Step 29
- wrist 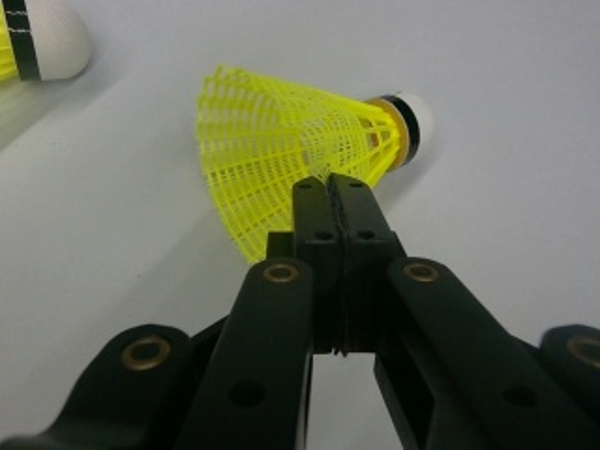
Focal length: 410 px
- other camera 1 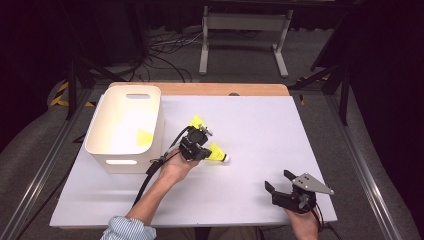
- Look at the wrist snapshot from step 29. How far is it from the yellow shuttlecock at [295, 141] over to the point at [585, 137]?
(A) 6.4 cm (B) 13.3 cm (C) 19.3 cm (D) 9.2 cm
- (B)
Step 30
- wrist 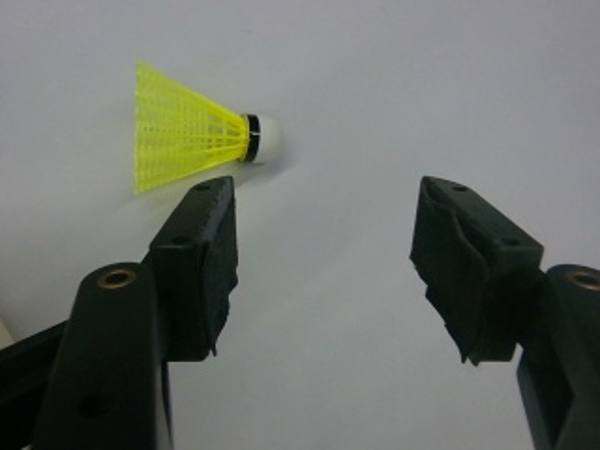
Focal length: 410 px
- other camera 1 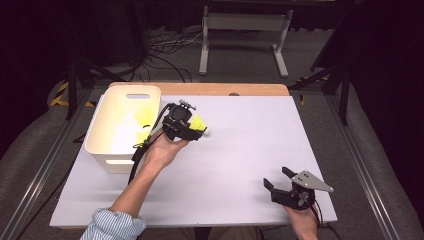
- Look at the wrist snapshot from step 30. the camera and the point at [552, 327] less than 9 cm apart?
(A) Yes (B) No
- (A)
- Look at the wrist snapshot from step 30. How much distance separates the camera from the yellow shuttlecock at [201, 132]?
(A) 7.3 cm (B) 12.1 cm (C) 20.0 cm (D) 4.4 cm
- (C)
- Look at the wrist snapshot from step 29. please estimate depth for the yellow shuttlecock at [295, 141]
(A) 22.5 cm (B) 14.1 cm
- (B)
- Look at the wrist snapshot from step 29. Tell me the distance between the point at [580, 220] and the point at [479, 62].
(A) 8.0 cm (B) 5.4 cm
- (A)
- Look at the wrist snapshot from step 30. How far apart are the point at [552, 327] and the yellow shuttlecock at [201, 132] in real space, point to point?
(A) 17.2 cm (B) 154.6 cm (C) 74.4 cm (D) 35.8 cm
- (A)
